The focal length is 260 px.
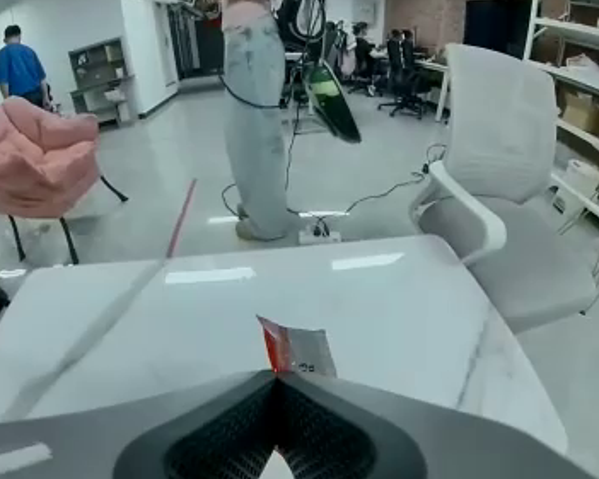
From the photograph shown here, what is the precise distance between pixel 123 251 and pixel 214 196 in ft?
2.041

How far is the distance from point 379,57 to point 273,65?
4.454 meters

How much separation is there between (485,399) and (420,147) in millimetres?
2463

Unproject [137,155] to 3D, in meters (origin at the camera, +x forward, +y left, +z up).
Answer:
(2.127, 1.532, 0.809)

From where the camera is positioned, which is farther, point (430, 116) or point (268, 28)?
point (430, 116)

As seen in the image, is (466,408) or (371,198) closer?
(466,408)

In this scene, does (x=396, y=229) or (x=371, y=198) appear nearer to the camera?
(x=396, y=229)

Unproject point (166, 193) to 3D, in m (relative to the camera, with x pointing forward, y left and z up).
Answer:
(1.568, 0.879, 0.310)

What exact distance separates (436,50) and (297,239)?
455.1 cm

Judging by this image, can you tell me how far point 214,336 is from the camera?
373mm

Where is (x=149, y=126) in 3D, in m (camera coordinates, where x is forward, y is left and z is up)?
(2.926, 1.958, 1.505)

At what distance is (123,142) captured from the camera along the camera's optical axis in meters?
2.509

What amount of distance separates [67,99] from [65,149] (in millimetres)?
3042

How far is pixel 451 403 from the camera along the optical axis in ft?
0.976

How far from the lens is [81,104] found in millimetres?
2818

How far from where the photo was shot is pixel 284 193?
3.724 feet

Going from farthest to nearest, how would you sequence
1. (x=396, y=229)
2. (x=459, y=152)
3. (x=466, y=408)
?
1. (x=396, y=229)
2. (x=459, y=152)
3. (x=466, y=408)

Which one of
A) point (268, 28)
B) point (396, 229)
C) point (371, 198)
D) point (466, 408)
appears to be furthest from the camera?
point (371, 198)

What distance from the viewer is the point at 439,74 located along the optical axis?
10.538 feet

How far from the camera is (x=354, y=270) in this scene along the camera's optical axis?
0.488m

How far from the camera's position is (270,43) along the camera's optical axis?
2.505ft

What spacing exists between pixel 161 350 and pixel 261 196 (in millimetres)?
823

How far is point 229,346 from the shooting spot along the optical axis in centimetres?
36.3
